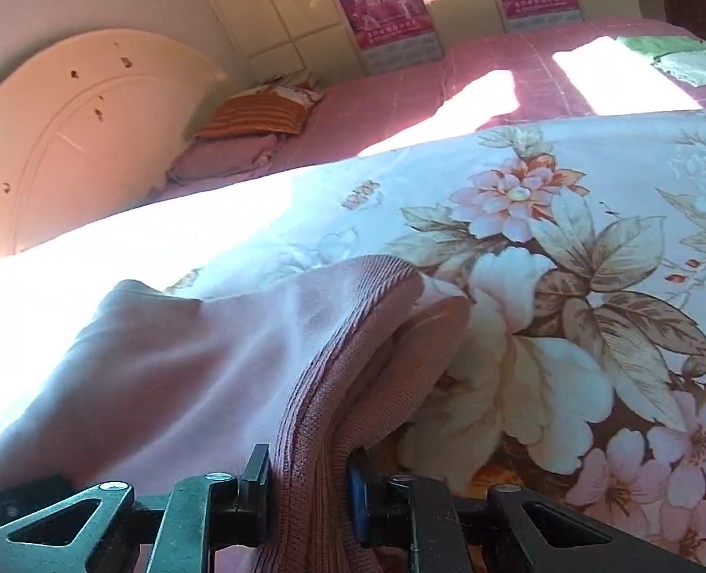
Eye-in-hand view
From the viewpoint of this photo, the point at (648, 229) is 0.8 ft away.
From the viewpoint of this photo, the point at (280, 251) is 1.2 ft away.
From the viewpoint of this photo, the point at (393, 58) is 7.2 ft away.
From the viewpoint of this photo, the point at (425, 548) is 0.2 ft away.
